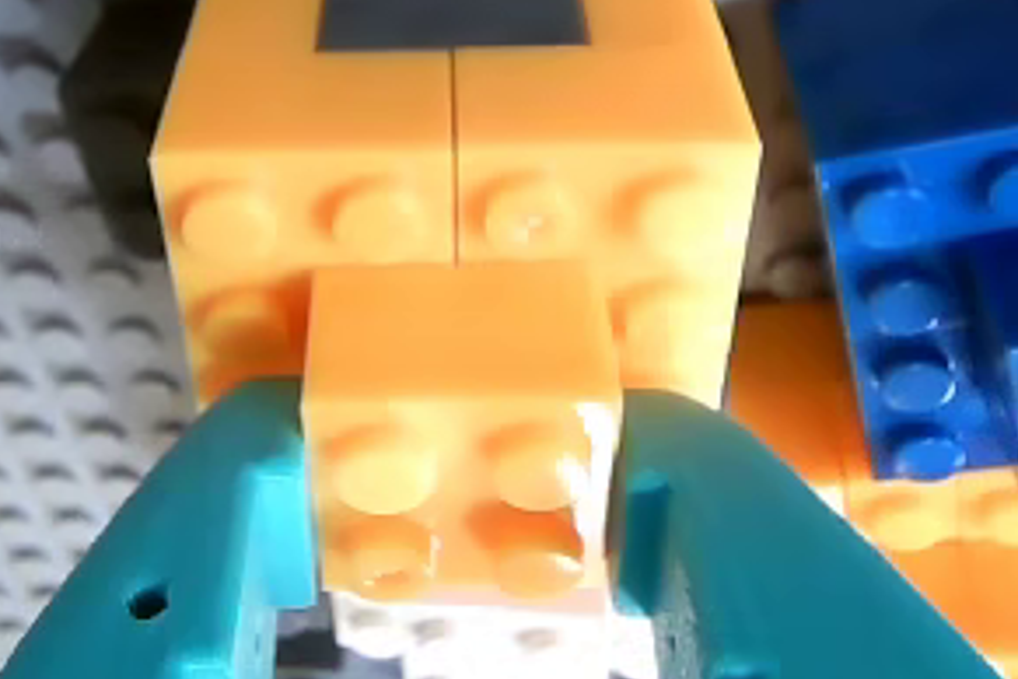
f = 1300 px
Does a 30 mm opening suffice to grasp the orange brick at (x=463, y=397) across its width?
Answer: Yes
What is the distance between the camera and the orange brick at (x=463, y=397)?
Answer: ~2.7 in
